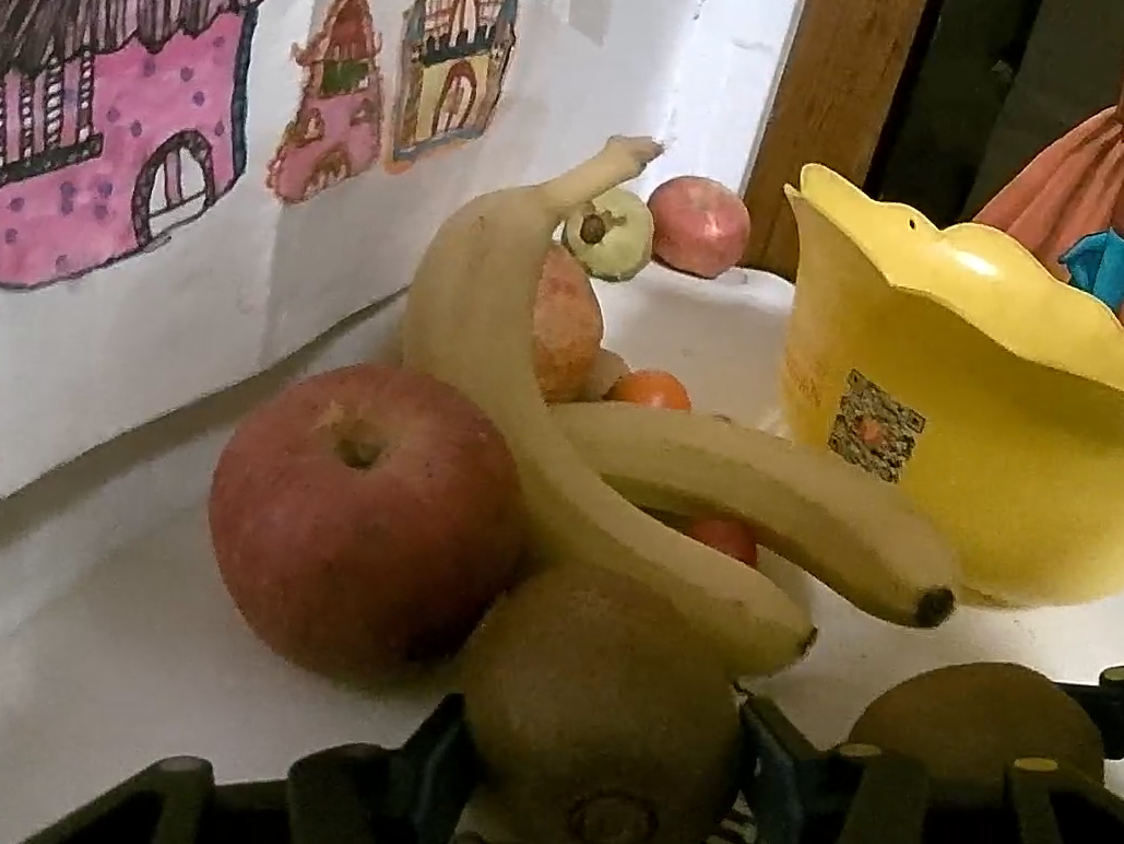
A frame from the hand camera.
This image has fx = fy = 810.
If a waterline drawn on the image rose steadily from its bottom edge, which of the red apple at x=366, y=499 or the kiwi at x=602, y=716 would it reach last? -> the red apple
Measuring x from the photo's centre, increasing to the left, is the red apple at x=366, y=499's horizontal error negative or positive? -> positive
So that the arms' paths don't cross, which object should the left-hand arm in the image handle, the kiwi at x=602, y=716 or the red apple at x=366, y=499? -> the red apple
